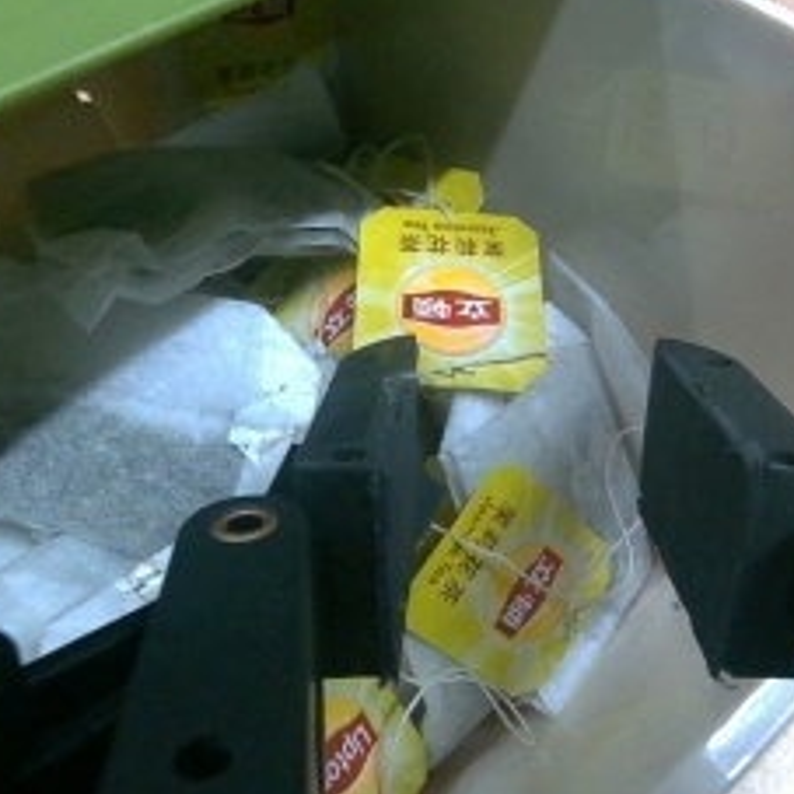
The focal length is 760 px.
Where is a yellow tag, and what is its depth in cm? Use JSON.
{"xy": [512, 578], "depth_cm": 11.3}
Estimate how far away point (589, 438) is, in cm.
12.0
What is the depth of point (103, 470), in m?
0.109
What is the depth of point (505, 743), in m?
0.121
